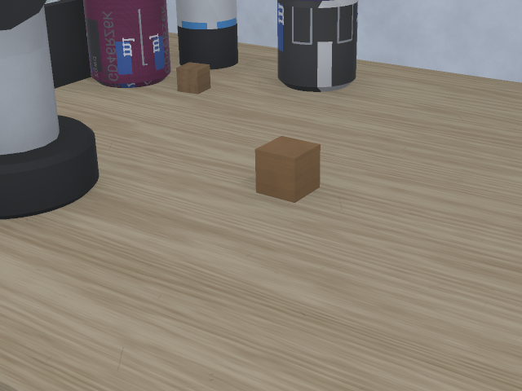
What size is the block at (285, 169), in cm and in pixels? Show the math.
Actual size ~ 4.1 cm
Edges: (255, 169), (319, 169)
Size in pixels = 319 - 255 = 64 px
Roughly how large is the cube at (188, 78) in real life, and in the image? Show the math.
Actual size ~ 3.0 cm
Edges: (177, 78), (210, 78)
Size in pixels = 210 - 177 = 33 px
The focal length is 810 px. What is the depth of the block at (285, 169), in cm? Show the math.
Depth = focal length * actual size / size in pixels = 810 * 4.1 / 64 = 51.9 cm
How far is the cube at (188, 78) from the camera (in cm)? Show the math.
Depth = focal length * actual size / size in pixels = 810 * 3.0 / 33 = 73.6 cm
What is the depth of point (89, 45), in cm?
74.9
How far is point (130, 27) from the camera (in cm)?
72.2
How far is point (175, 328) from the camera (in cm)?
38.0
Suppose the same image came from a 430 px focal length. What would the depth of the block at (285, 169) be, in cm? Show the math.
Depth = focal length * actual size / size in pixels = 430 * 4.1 / 64 = 27.5 cm
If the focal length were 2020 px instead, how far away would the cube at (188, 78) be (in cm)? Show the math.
Depth = focal length * actual size / size in pixels = 2020 * 3.0 / 33 = 183.6 cm
